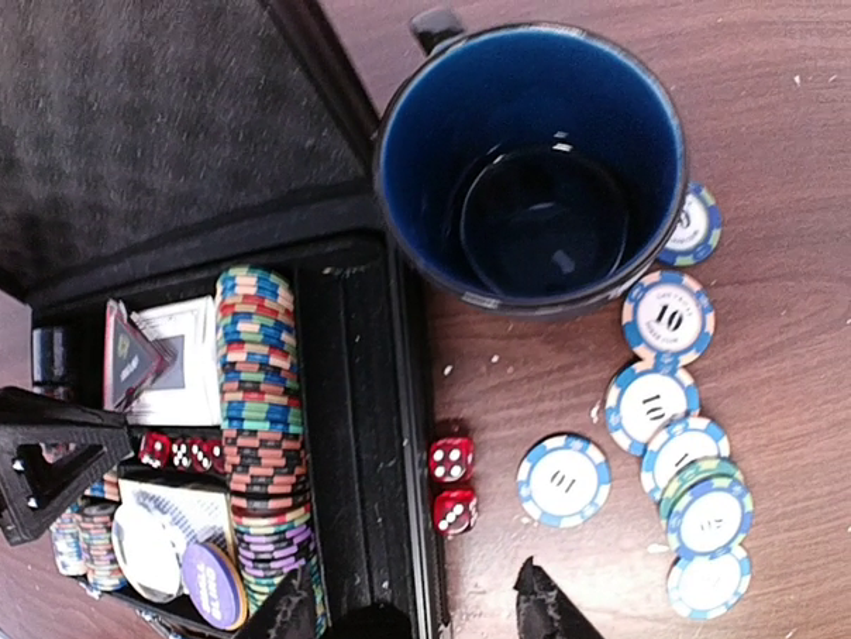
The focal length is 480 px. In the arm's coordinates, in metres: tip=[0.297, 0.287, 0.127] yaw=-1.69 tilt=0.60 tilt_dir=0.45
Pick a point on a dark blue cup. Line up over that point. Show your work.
Dark blue cup: pixel (530, 85)
Where the gripper would land: (506, 480)
Gap right in the picture ≈ 0.026 m
Gap up in the picture ≈ 0.145 m
Picture right, in the arm's axes = (cos(yaw), sin(yaw)) = (cos(-1.69), sin(-1.69)) = (-0.119, -0.993)
Picture up, in the arm's axes = (-sin(yaw), cos(yaw)) = (0.993, -0.119)
Move = gap right × picture right + gap up × picture up = 0.026 × (-0.119, -0.993) + 0.145 × (0.993, -0.119) = (0.141, -0.043) m
Target = tip + move = (0.297, 0.287) + (0.141, -0.043) = (0.438, 0.244) m
Distance to move = √(0.141² + (-0.043)²) = 0.147 m
Lined up before moving (within 0.02 m)? 0.147 ≥ 0.02, so no
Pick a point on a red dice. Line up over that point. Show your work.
Red dice: pixel (454, 514)
Where the gripper would land: (506, 480)
Gap right in the picture ≈ -0.019 m
Gap up in the picture ≈ -0.012 m
Picture right, in the arm's axes = (cos(yaw), sin(yaw)) = (cos(-1.69), sin(-1.69)) = (-0.119, -0.993)
Picture up, in the arm's axes = (-sin(yaw), cos(yaw)) = (0.993, -0.119)
Move = gap right × picture right + gap up × picture up = -0.019 × (-0.119, -0.993) + (-0.012) × (0.993, -0.119) = (-0.010, 0.020) m
Target = tip + move = (0.297, 0.287) + (-0.010, 0.020) = (0.287, 0.307) m
Distance to move = √((-0.010)² + 0.020²) = 0.022 m
Lined up before moving (within 0.02 m)? 0.022 ≥ 0.02, so no
